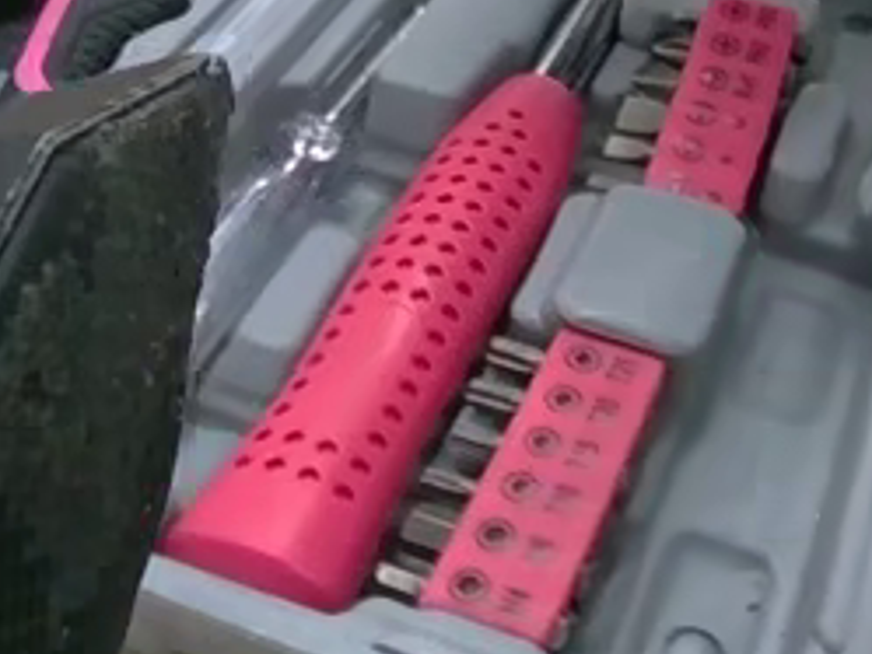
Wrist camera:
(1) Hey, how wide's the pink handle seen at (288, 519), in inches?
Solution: 0.8 inches
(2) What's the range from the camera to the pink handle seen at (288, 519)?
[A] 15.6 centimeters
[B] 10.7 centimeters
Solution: A
